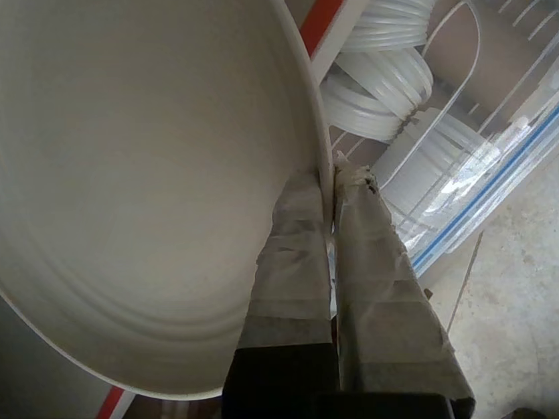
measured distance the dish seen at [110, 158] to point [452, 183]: 24.4 cm.
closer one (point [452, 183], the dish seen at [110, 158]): The dish seen at [110, 158].
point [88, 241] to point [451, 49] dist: 30.4 cm.
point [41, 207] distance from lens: 21.4 cm.
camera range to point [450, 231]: 32.7 cm.
